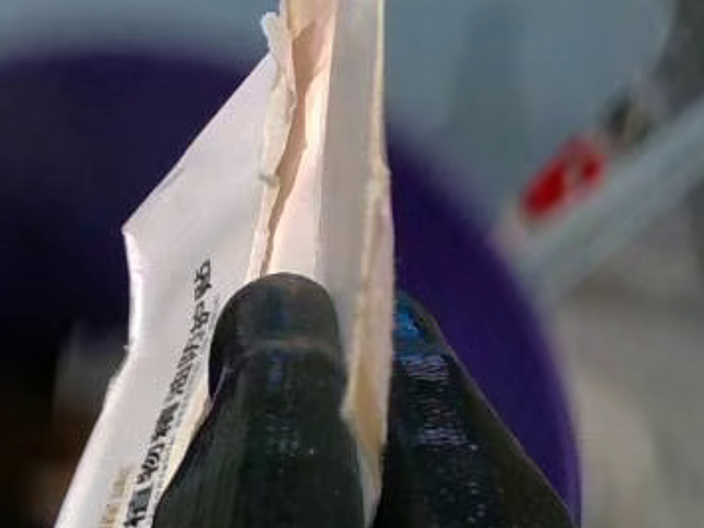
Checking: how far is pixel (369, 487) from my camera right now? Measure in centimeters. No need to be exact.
approximately 6 cm
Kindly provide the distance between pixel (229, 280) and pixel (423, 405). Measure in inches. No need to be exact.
approximately 4 in
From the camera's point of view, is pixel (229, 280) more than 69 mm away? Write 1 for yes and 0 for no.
1
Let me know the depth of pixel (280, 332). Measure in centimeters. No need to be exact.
approximately 7 cm
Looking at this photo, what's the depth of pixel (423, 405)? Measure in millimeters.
approximately 69 mm
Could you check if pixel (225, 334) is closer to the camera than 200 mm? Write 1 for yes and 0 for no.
1
